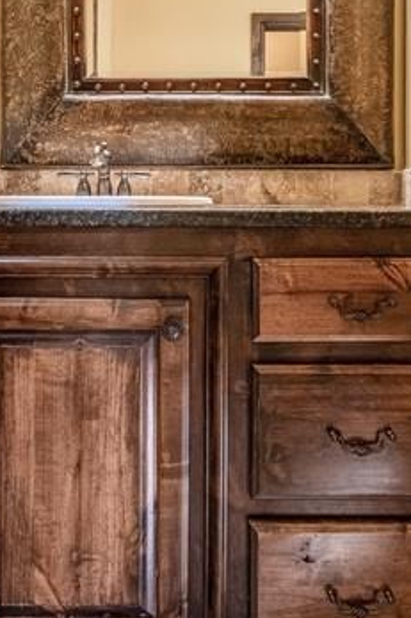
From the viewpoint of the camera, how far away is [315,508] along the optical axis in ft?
4.12

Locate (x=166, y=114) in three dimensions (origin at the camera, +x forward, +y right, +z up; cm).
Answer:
(176, -10, 50)

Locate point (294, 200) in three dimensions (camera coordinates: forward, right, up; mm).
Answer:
(1796, 229, 283)

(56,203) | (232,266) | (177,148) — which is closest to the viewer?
(232,266)

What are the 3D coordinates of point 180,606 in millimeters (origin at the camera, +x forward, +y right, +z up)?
(1288, -42, -494)

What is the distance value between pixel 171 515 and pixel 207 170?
2.88 ft

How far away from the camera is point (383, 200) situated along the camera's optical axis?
180 centimetres

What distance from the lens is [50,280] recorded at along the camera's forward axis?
1198 millimetres

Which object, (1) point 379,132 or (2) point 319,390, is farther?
(1) point 379,132

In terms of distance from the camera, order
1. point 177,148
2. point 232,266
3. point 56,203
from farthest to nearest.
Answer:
point 177,148
point 56,203
point 232,266

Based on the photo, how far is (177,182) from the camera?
5.86 ft

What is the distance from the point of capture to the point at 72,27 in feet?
5.66

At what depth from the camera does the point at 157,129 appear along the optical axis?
176 cm

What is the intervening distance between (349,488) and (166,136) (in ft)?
3.17

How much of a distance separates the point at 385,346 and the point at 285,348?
0.17 metres

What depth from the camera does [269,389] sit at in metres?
1.22

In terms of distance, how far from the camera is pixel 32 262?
3.88ft

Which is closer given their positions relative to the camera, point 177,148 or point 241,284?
point 241,284

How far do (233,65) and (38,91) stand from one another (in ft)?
1.66

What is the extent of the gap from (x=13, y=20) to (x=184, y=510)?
1245mm

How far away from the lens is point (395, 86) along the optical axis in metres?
1.75

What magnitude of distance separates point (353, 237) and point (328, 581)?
58 cm

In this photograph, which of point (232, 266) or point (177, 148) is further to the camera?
point (177, 148)
